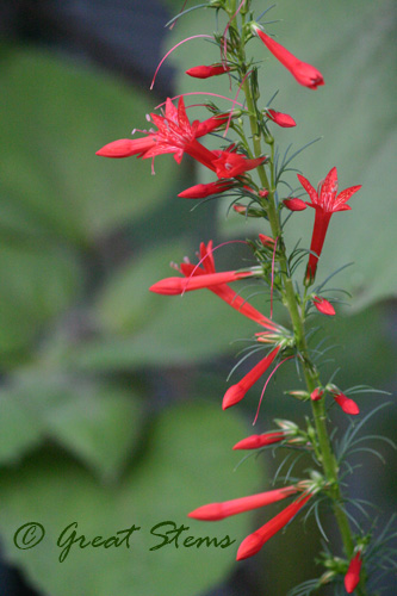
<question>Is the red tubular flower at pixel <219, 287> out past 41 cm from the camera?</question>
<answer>Nope</answer>
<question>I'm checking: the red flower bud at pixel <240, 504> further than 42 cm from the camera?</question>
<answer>Nope</answer>
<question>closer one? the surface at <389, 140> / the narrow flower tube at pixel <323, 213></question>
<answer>The narrow flower tube at pixel <323, 213> is in front.</answer>
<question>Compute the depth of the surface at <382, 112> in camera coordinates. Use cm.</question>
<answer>Roughly 36.4 cm from the viewpoint.</answer>
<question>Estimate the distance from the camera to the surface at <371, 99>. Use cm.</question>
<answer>Approximately 37.0 cm.</answer>
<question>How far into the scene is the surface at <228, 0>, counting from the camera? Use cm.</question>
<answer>Looks like 22.3 cm.</answer>
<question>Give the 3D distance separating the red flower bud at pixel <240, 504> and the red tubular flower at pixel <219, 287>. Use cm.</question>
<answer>About 5.5 cm apart.</answer>
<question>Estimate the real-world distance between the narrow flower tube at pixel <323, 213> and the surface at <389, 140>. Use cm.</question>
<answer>About 13.6 cm apart.</answer>
